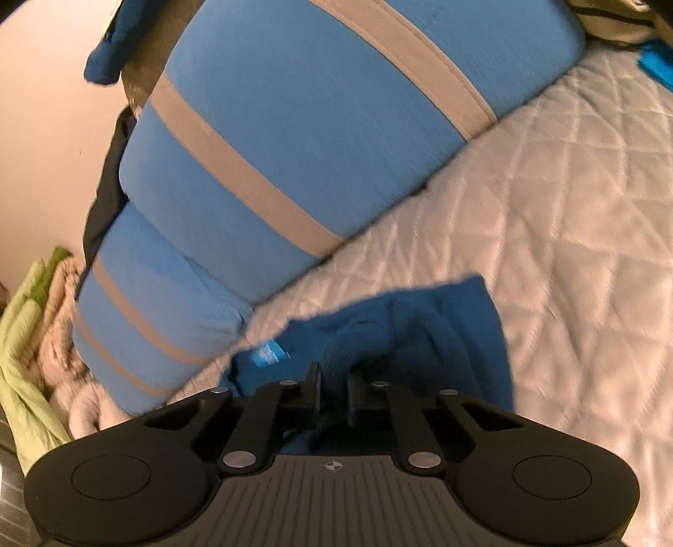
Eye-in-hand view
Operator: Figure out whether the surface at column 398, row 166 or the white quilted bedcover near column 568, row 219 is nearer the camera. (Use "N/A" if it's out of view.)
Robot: The white quilted bedcover near column 568, row 219
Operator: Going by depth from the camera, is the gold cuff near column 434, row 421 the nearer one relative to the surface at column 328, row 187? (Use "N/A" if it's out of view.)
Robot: N/A
